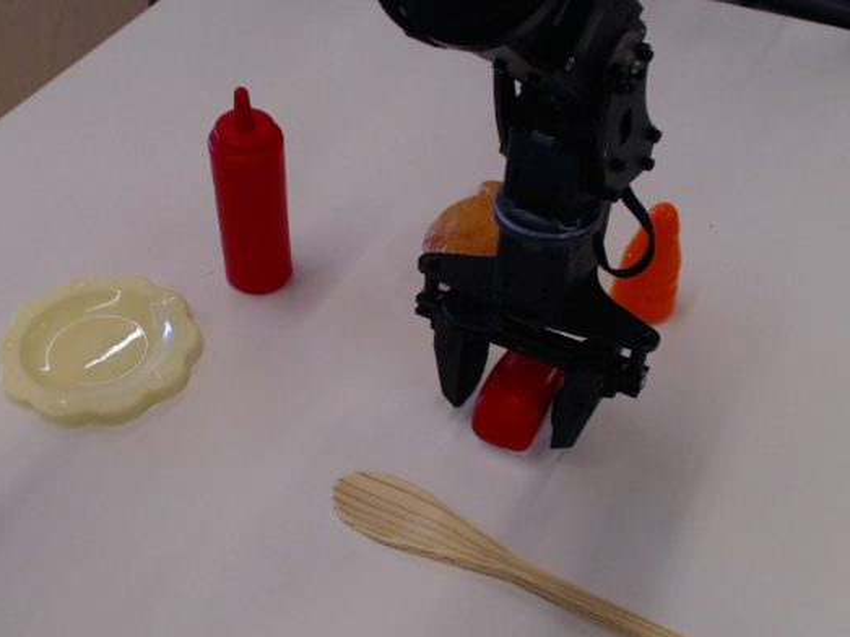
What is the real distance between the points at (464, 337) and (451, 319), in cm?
1.0
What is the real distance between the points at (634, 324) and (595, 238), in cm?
3.7
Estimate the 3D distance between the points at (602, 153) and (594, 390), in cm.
10.4
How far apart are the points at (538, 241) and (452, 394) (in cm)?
10.6
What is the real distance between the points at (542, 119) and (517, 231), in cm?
3.9
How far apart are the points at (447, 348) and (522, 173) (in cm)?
9.5
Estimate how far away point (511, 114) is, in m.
0.35
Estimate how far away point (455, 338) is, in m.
0.41
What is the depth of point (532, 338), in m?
0.41
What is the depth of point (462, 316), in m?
0.41
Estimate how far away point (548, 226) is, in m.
0.35
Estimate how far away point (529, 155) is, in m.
0.34
